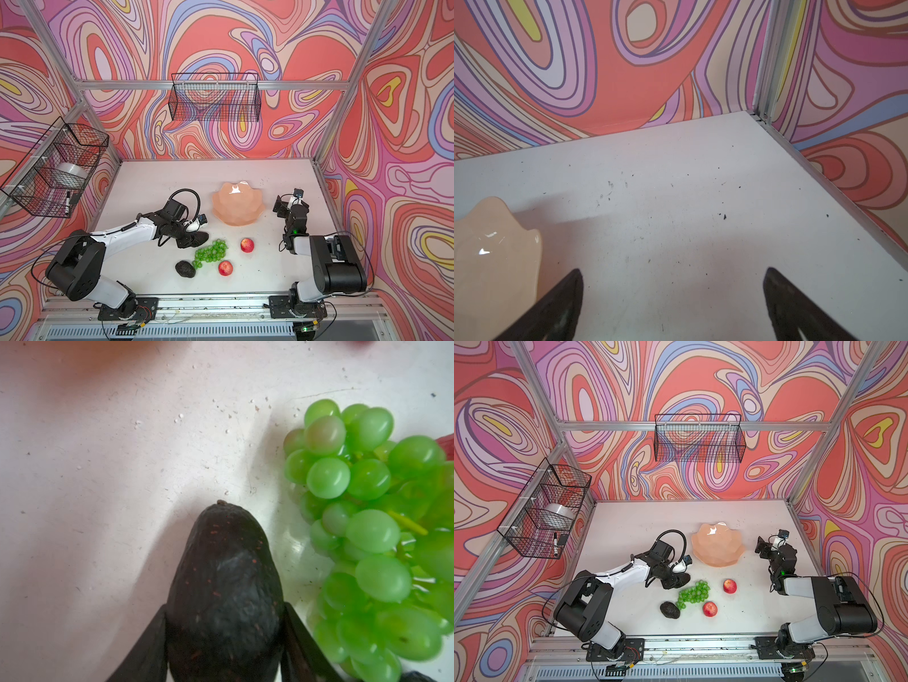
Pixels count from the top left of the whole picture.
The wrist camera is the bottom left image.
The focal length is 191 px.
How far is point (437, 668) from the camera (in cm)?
13.6
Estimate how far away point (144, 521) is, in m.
0.126
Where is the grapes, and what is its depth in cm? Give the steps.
Pixel: (388, 547)
Edges: (365, 551), (380, 510)
Size in pixels = √((380 − 365)² + (551 − 510)²) = 44 px
Real size ≈ 1.8 cm
Depth = focal length × real size ÷ size in pixels = 191 × 1.8 ÷ 44 = 7.8 cm
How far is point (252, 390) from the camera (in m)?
0.134
